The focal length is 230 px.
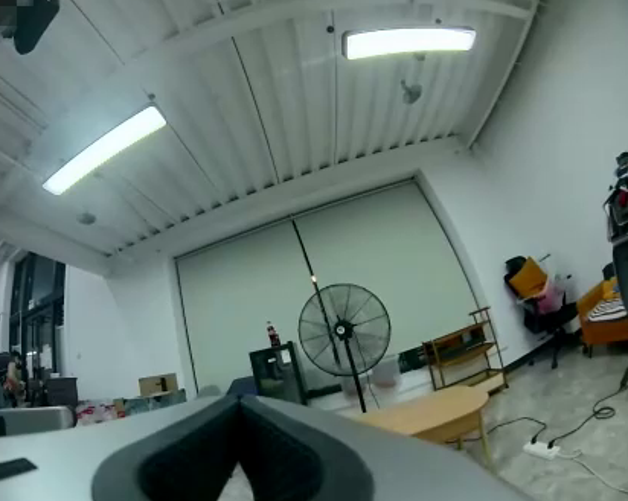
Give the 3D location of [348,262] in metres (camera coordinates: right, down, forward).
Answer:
(0.401, 0.137, 2.761)

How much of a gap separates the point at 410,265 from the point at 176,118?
2777 mm

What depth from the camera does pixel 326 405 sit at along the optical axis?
2.03 m

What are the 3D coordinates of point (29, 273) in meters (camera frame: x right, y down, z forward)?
(-6.967, 0.254, 2.952)

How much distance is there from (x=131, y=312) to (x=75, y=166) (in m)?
2.12

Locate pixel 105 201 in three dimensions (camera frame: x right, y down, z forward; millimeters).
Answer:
(-2167, -631, 1831)

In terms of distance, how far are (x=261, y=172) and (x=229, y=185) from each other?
0.40m

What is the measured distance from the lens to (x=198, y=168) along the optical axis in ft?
6.98

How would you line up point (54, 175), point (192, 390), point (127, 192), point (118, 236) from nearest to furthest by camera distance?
1. point (54, 175)
2. point (127, 192)
3. point (192, 390)
4. point (118, 236)

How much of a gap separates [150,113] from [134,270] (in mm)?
2396

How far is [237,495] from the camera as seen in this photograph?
101.9cm

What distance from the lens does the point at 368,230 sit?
9.524 feet

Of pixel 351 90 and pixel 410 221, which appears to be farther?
pixel 410 221

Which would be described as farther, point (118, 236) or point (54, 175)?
point (118, 236)

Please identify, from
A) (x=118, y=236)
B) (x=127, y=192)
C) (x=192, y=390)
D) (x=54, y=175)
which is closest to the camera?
(x=54, y=175)

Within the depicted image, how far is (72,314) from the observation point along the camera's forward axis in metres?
2.32

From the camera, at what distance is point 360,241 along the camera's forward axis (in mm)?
2854

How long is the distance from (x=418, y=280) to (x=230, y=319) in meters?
2.22

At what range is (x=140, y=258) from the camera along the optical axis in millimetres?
2610

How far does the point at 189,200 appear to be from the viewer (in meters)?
2.46

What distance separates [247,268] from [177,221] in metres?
1.16

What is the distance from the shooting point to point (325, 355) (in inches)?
73.28

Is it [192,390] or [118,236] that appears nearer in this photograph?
[192,390]
